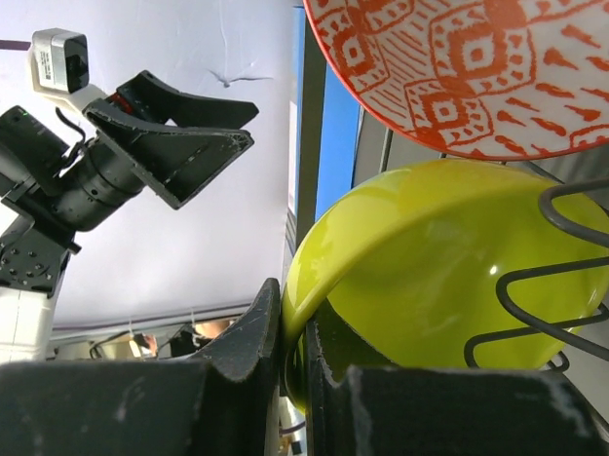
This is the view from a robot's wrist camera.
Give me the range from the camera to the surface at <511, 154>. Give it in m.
It's 0.123 m away.
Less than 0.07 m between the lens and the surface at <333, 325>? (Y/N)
N
